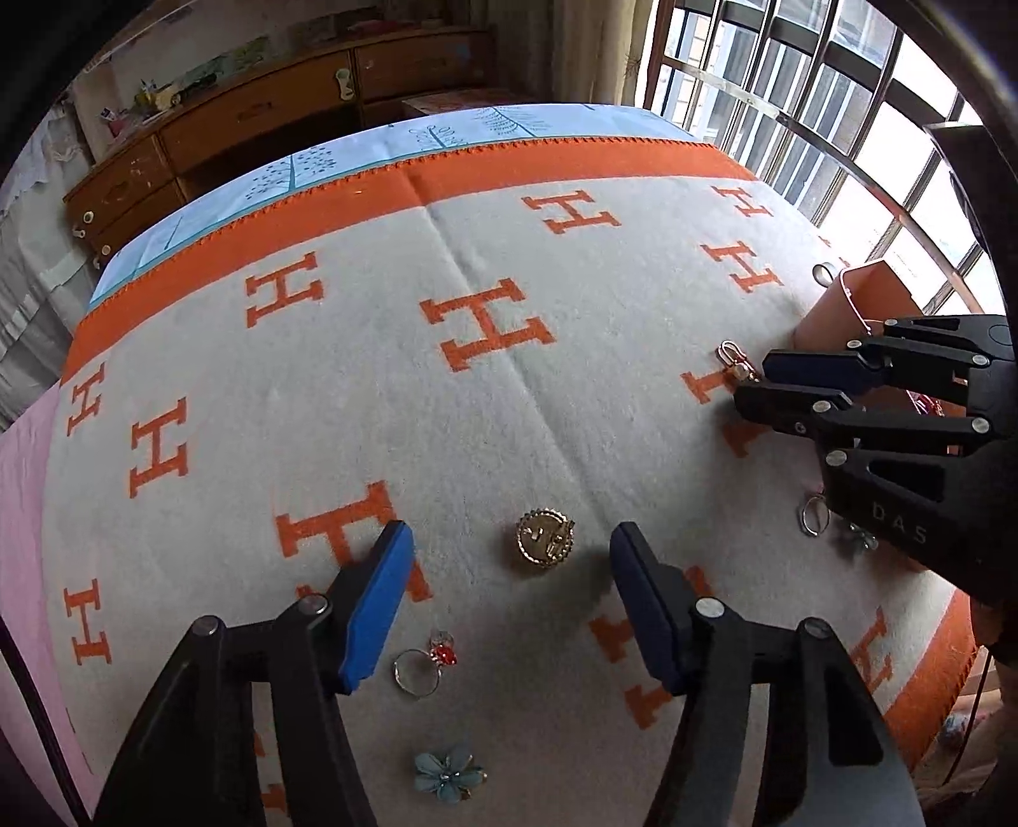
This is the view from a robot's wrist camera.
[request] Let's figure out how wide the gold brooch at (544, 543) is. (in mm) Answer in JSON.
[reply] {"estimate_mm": 19}
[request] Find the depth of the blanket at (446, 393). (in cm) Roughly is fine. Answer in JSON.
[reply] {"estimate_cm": 15}
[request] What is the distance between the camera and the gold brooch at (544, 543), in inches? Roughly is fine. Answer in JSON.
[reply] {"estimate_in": 5}
